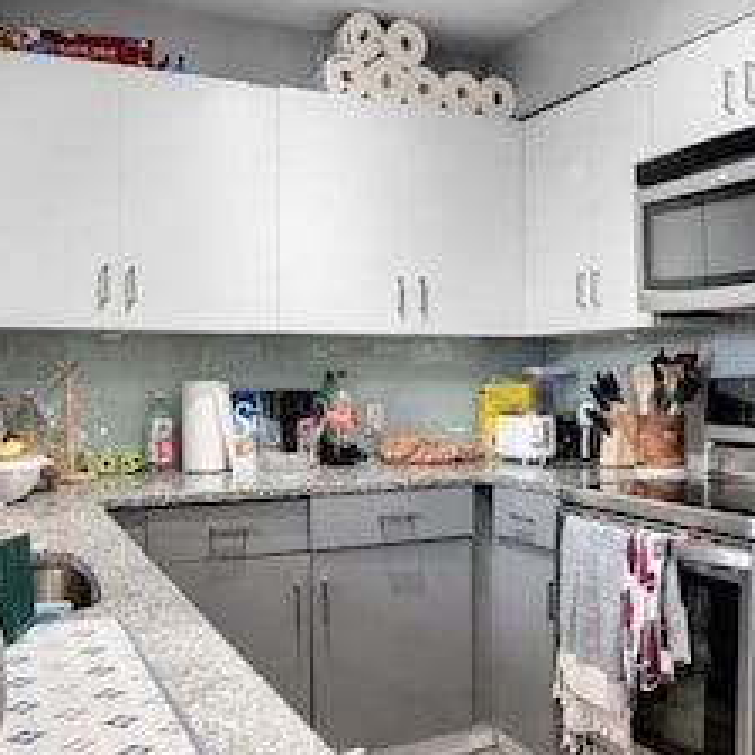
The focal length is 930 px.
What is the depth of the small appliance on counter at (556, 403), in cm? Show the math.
Endpoints: (554, 365), (564, 461)
Physical span ≈ 36.8 cm
Span in pixels = √((564 - 554)² + (461 - 365)²) = 97 px
Depth = focal length × physical span / span in pixels = 930 × 36.8 / 97 = 352.8 cm
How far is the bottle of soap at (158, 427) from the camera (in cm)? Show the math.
Endpoints: (160, 393), (160, 470)
Physical span ≈ 26.6 cm
Span in pixels = 470 - 393 = 77 px
Depth = focal length × physical span / span in pixels = 930 × 26.6 / 77 = 321.3 cm
